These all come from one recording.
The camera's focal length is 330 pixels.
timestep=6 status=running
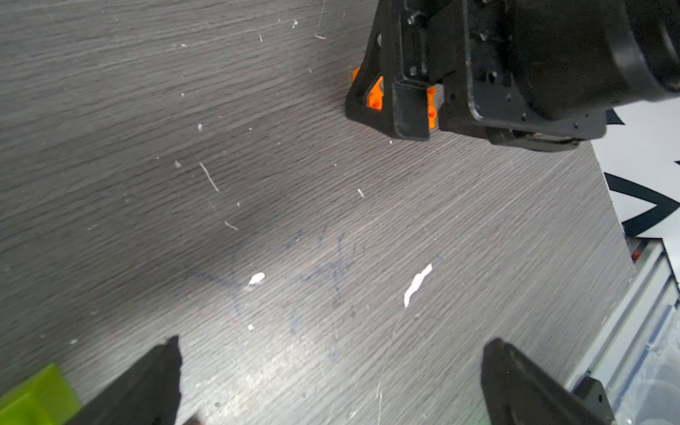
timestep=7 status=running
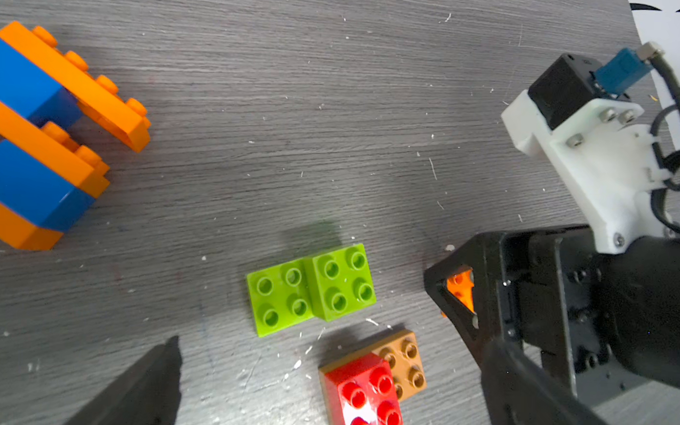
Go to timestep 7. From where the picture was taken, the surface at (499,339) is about 10.0cm away.
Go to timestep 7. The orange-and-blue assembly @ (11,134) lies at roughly 12.4cm from the camera.
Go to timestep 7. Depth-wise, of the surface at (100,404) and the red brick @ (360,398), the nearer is the surface at (100,404).
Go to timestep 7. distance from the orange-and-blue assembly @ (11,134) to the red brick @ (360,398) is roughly 19.4cm
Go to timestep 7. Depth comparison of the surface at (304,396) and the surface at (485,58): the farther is the surface at (485,58).
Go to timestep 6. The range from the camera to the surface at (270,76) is 18.4cm.
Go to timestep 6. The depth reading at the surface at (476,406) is 25.2cm.
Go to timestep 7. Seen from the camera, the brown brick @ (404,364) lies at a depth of 21.0cm.
